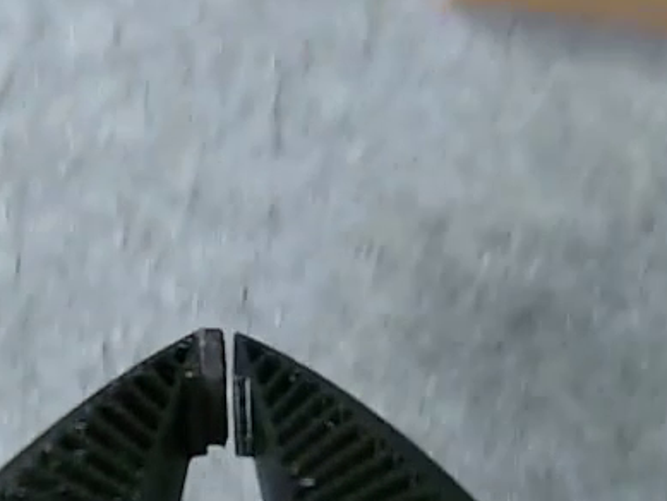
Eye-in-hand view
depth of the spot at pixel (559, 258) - 29 centimetres.
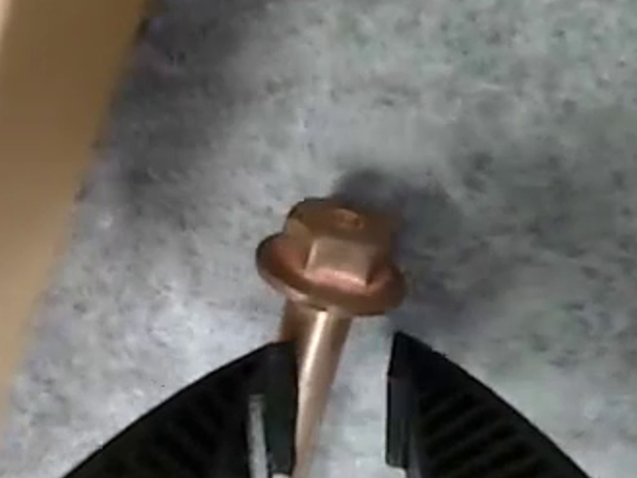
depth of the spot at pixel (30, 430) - 20 centimetres.
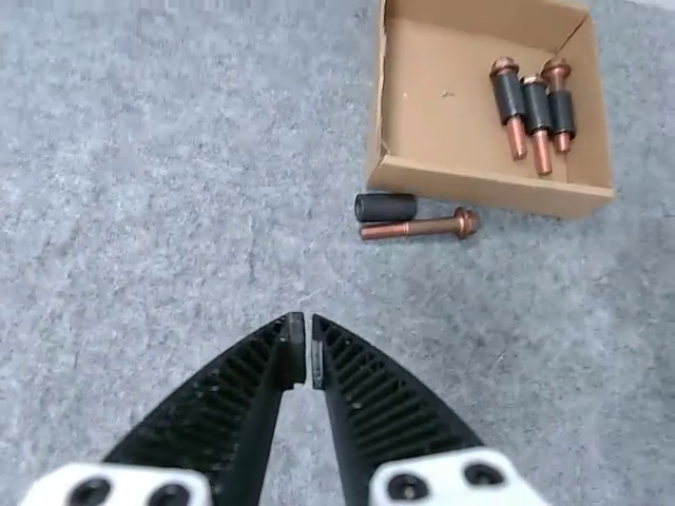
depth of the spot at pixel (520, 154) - 33 centimetres.
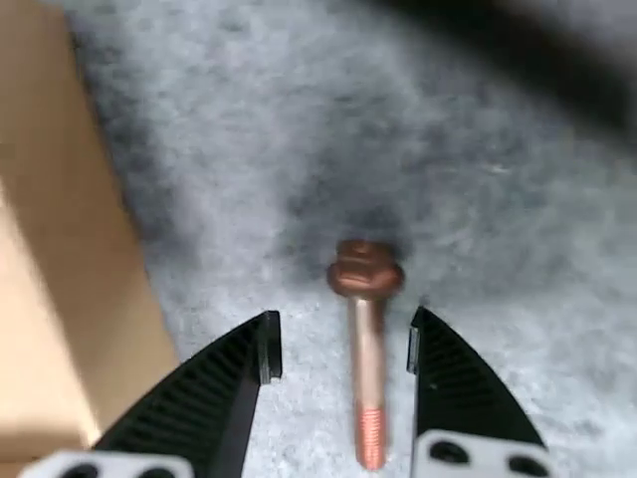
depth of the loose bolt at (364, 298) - 12 centimetres.
